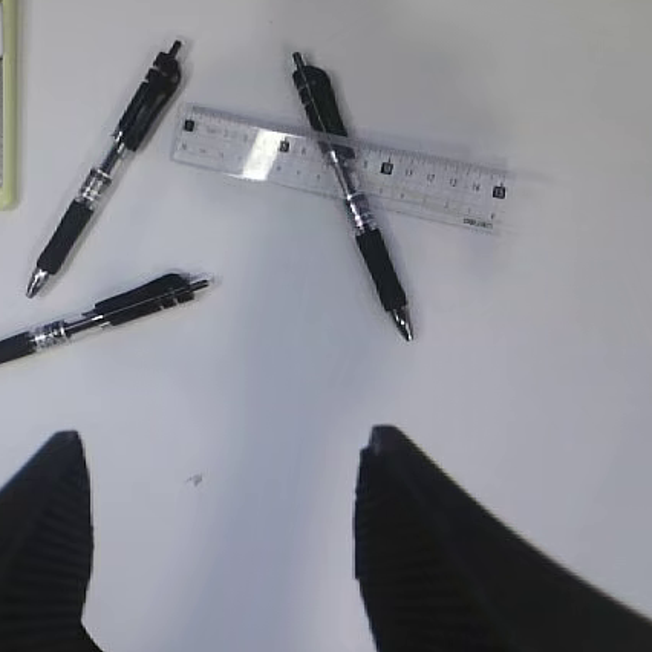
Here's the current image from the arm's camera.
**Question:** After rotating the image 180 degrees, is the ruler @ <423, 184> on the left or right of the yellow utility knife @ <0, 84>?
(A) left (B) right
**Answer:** (A) left

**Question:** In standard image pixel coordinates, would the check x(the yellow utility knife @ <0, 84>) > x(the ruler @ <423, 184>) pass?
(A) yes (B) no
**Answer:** (B) no

